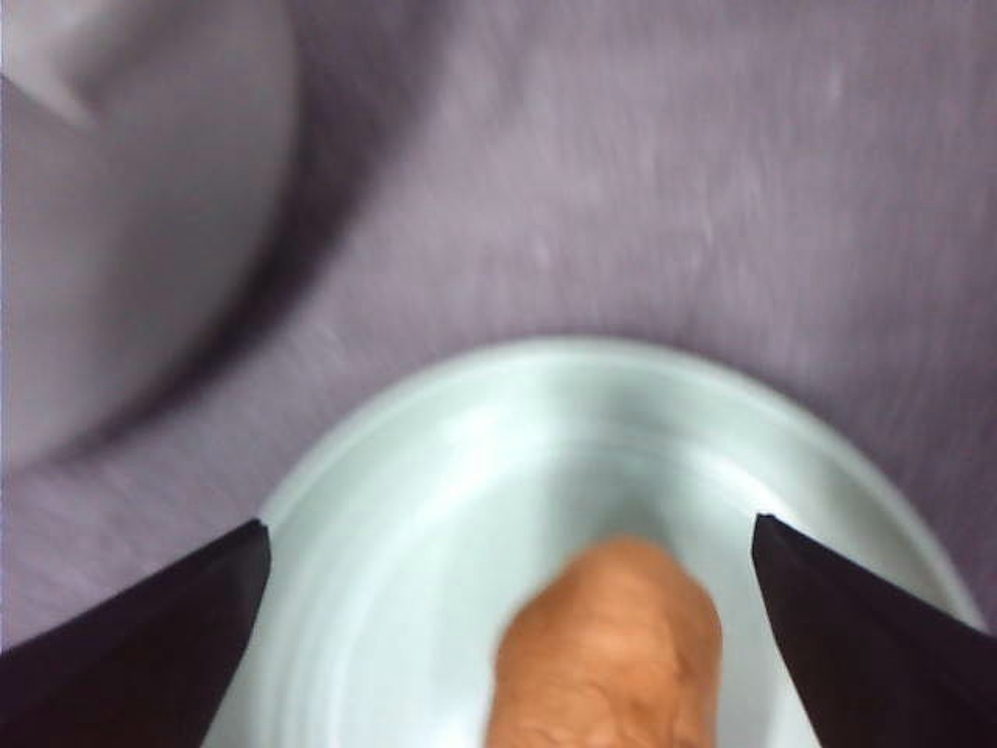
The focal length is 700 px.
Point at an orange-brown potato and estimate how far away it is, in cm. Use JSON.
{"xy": [608, 663], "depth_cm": 14.3}
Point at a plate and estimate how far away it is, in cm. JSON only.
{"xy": [447, 499], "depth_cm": 21.1}
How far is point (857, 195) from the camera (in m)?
0.22
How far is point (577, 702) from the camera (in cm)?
14.1
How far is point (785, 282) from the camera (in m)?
0.22
